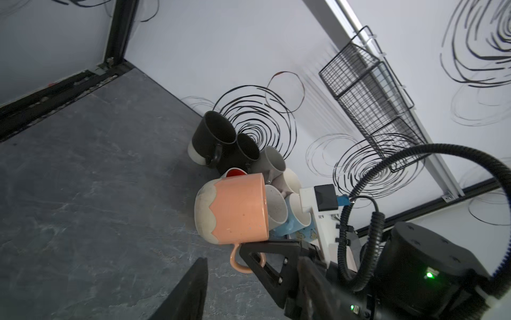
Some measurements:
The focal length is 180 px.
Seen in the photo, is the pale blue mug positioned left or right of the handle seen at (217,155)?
Right
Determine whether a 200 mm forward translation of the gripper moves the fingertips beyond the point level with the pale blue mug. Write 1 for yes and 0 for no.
0
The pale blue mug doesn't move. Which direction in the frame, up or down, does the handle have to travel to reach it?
Down
